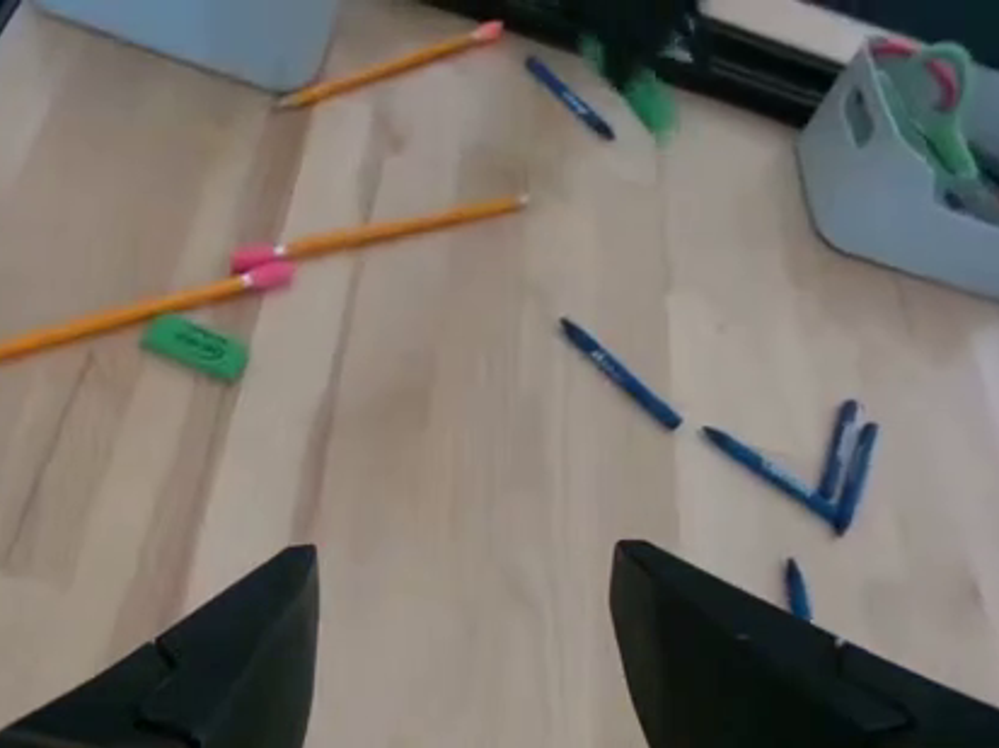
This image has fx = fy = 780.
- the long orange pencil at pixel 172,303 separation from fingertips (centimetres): 31.0
